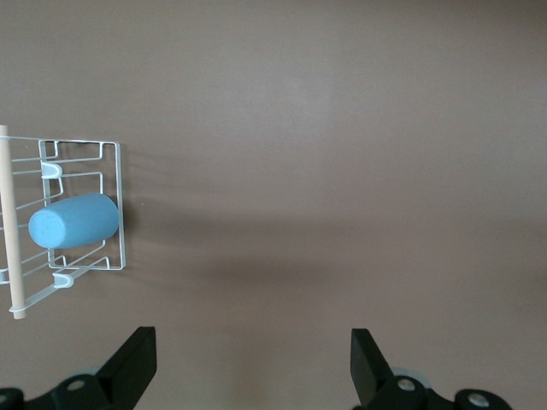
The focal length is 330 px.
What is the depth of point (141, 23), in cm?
53.2
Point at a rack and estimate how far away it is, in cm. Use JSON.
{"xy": [117, 206], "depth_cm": 58.7}
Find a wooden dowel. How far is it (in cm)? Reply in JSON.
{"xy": [10, 222], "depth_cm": 41.9}
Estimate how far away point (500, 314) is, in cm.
62.7
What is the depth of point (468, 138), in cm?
56.5
